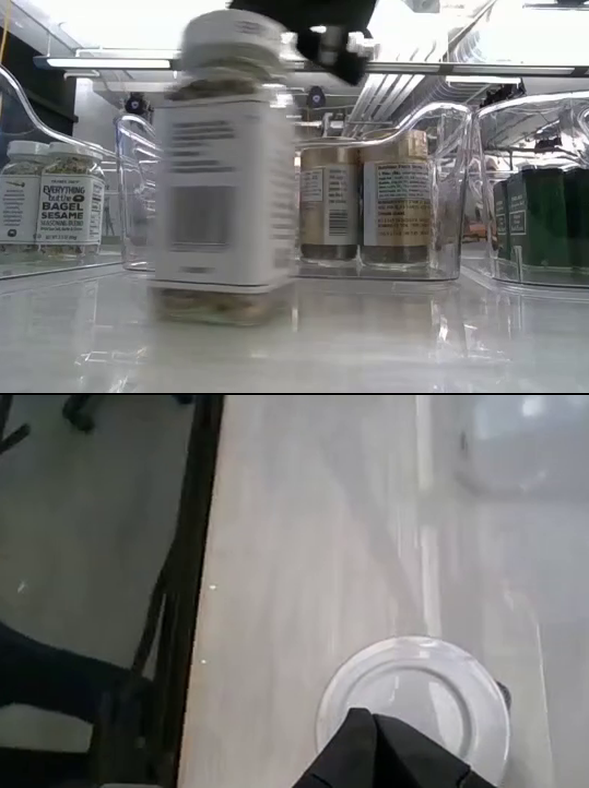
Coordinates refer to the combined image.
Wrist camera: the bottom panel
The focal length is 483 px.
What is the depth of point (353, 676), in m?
0.208
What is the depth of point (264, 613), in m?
0.228
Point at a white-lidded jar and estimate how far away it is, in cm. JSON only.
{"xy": [417, 701], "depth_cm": 19.8}
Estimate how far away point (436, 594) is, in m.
0.206
